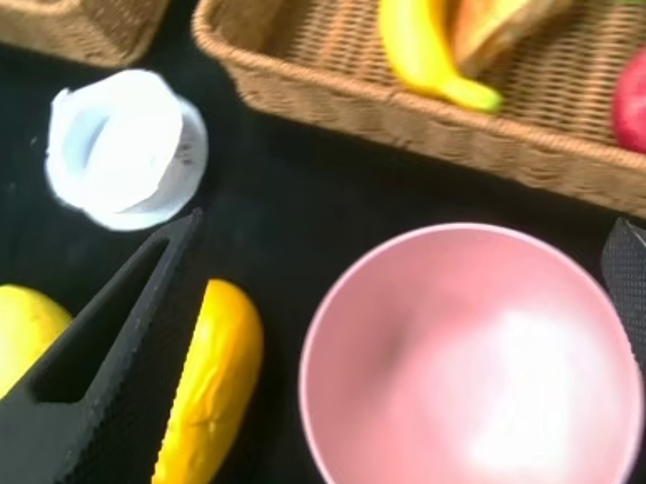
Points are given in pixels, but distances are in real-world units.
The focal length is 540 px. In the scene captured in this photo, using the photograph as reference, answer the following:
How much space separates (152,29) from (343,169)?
0.627 feet

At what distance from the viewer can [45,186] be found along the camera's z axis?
41.3 cm

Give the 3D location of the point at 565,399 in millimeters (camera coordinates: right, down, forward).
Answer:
(121, 79, 259)

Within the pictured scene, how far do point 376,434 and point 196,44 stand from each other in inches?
11.94

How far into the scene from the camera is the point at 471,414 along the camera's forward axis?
0.935ft

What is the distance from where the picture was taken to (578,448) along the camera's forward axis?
24.0 centimetres

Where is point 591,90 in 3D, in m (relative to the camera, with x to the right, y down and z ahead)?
(0.161, -0.091, 0.315)

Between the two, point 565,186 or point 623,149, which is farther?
point 565,186

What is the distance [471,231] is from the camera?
0.248 metres

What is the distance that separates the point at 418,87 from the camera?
11.22 inches

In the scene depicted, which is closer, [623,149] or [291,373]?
[623,149]

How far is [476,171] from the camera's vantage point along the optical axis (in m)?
0.325

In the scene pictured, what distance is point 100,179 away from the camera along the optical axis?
0.372m

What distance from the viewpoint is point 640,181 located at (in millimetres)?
257

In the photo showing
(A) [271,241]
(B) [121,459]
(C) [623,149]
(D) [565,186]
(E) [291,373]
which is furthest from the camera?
(A) [271,241]

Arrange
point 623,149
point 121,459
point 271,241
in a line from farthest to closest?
point 271,241, point 623,149, point 121,459

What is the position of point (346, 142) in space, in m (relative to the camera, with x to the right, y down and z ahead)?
(0.016, -0.064, 0.353)

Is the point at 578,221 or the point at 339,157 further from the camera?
the point at 339,157

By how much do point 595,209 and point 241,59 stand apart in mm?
218

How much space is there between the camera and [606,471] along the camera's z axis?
0.697ft

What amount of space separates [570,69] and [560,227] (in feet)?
0.330

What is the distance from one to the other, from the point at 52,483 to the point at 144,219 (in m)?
0.322

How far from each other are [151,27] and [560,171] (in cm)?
31.1
